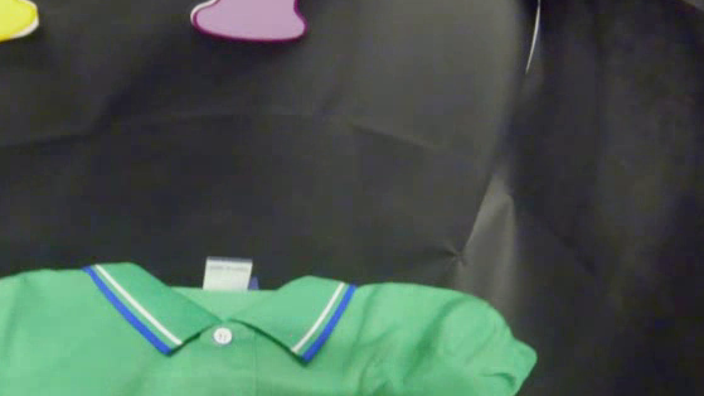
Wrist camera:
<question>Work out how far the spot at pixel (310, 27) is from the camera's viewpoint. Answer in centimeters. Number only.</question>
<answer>48.0</answer>
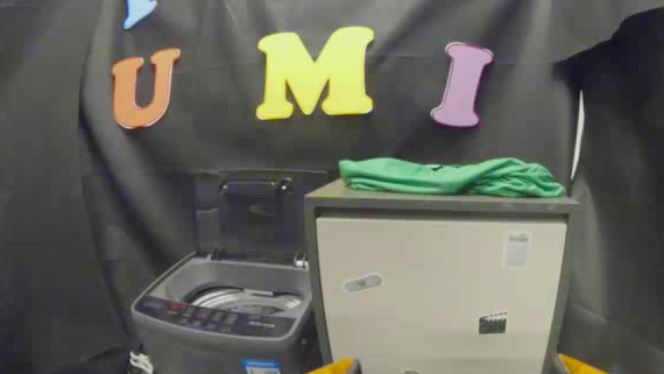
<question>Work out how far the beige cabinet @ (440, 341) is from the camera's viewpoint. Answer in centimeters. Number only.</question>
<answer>50.2</answer>
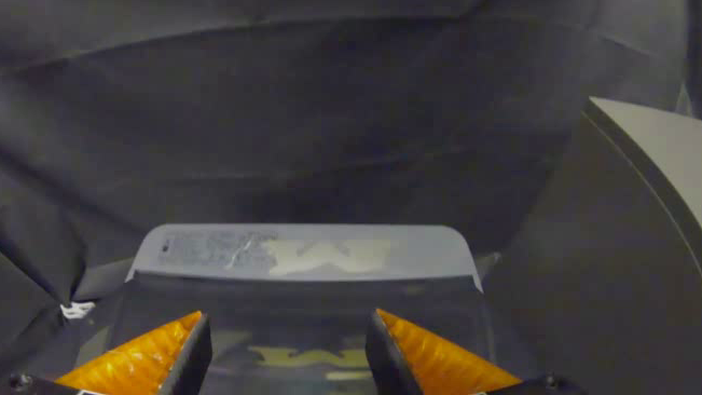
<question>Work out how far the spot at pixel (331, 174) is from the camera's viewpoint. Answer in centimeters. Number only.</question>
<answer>68.4</answer>
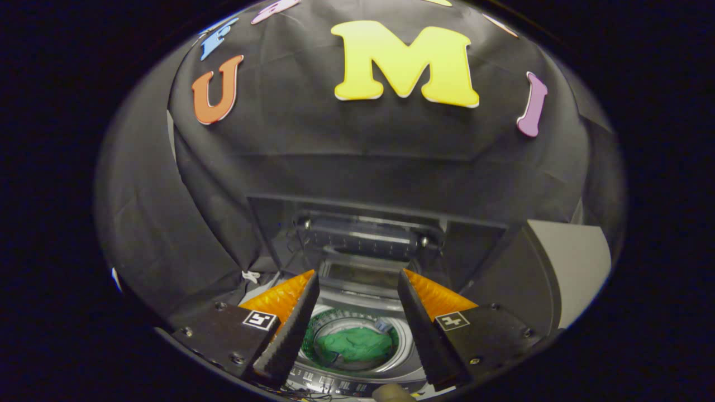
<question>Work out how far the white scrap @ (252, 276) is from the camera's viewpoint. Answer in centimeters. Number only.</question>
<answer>88.4</answer>
